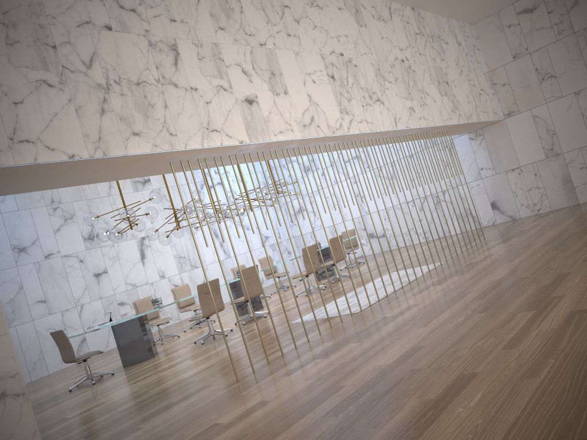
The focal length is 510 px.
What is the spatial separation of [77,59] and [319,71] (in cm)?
368

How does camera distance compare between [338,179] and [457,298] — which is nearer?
[457,298]

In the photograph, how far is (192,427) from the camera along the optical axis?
4.34 metres

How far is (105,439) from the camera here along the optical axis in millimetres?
4798

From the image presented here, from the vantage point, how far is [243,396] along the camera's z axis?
188 inches

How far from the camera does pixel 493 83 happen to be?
41.7 feet

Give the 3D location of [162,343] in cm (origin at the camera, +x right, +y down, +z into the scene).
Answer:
(-267, 252, 1036)

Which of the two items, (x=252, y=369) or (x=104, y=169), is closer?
(x=104, y=169)

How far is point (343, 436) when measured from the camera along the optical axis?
321 centimetres

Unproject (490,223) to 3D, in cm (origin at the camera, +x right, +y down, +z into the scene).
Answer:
(520, 10, 1338)

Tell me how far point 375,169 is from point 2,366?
12.8 m

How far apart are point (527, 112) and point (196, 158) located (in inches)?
374

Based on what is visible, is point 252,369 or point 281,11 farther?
point 281,11

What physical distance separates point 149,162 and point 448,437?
3967 mm

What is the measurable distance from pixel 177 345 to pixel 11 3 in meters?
6.65

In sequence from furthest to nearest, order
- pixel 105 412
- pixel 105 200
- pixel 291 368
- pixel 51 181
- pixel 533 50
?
pixel 105 200
pixel 533 50
pixel 105 412
pixel 291 368
pixel 51 181

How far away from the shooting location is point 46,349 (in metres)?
11.3

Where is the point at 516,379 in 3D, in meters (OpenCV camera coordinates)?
(1.43, 1.02, 3.25)

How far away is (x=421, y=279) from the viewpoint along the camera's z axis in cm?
832

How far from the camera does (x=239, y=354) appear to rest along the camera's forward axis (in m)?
6.80

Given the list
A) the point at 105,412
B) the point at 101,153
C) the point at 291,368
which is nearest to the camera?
the point at 101,153

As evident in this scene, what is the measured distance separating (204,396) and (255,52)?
415 cm

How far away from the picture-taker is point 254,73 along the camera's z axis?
6.34 metres
